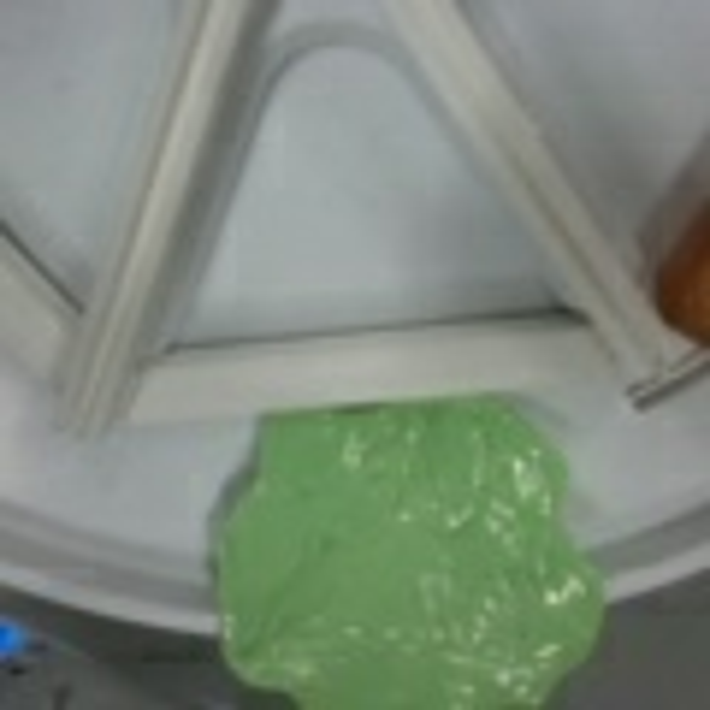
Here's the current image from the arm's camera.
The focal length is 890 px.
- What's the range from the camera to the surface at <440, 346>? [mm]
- About 149 millimeters
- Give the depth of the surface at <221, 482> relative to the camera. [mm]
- About 167 millimeters
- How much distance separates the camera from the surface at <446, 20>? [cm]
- About 12.0 centimeters
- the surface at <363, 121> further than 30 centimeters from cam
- No
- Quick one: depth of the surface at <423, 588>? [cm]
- About 16.6 centimeters
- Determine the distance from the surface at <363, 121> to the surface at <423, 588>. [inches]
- About 3.3 inches
